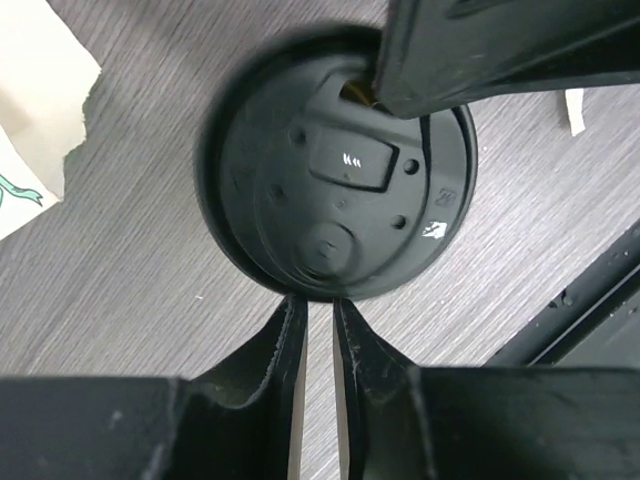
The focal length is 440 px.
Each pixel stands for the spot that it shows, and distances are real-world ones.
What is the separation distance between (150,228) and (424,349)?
0.179m

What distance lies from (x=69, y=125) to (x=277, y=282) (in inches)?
3.49

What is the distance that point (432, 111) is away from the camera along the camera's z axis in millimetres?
108

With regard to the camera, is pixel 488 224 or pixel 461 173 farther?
pixel 488 224

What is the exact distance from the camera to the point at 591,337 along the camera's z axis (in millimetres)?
286

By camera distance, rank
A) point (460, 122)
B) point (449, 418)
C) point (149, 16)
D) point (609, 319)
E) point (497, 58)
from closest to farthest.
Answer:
1. point (449, 418)
2. point (497, 58)
3. point (460, 122)
4. point (149, 16)
5. point (609, 319)

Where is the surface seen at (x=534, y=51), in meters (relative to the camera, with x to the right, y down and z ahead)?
(0.042, -0.037, 0.085)

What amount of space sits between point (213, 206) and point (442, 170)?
68mm

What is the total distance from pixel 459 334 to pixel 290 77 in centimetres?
21.2

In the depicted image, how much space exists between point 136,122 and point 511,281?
227 millimetres

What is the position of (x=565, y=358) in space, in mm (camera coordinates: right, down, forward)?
(167, 81, 289)

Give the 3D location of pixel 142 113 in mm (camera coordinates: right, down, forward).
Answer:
(-85, -60, 210)

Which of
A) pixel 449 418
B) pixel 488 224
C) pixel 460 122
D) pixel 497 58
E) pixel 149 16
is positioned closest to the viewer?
pixel 449 418

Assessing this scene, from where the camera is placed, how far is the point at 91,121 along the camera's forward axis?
210mm

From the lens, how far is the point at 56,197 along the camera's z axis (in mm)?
119

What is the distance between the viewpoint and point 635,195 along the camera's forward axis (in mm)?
251

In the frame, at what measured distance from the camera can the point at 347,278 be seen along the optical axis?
0.135 meters

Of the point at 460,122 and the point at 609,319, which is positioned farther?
the point at 609,319

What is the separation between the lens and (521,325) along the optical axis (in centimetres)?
27.5

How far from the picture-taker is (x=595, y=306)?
0.289 m

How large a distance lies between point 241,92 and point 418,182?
0.056 m

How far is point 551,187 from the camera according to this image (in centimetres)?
24.4

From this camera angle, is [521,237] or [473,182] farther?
[521,237]
